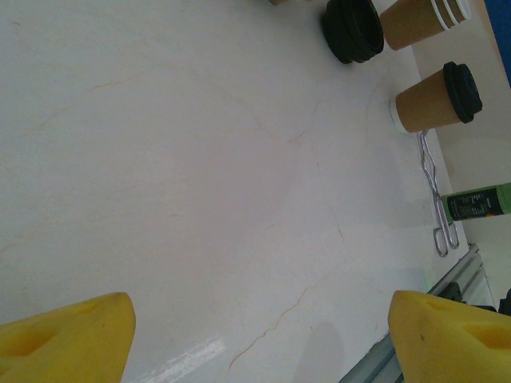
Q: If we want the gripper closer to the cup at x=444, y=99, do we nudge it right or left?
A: right
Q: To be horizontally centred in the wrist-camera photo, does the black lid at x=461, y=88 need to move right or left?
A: left
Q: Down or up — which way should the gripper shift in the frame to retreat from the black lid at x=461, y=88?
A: down
